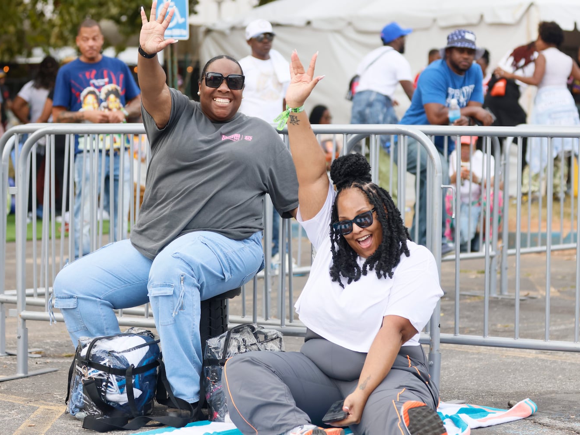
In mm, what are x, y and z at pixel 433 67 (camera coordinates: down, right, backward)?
(-1113, 1063, -6809)

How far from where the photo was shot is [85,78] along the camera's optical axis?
7.12 m

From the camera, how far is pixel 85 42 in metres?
7.19

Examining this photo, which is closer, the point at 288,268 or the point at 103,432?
the point at 103,432

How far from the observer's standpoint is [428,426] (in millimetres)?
3180

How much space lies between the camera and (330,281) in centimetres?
371

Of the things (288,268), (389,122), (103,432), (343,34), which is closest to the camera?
(103,432)

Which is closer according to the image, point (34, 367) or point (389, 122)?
point (34, 367)

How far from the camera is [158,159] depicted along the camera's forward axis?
13.8 ft

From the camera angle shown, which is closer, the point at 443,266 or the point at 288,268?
the point at 288,268

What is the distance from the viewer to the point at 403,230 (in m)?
3.75

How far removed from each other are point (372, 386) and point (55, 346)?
267cm

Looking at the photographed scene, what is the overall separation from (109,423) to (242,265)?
35.0 inches

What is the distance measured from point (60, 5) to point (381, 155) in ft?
36.1

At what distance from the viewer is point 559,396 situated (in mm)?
4340

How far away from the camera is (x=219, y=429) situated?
3762 mm

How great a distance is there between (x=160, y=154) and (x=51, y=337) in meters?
2.05

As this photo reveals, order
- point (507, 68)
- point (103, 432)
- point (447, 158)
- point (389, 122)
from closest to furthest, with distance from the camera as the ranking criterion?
point (103, 432)
point (447, 158)
point (389, 122)
point (507, 68)

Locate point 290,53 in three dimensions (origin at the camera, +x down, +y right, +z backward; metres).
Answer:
(-2.57, 0.00, -14.38)

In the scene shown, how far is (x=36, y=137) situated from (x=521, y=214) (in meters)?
3.35

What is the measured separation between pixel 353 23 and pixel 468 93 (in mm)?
7517

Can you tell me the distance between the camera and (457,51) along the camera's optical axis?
21.9 ft

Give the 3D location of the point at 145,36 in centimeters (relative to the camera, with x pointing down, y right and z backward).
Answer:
(-77, -61, -389)
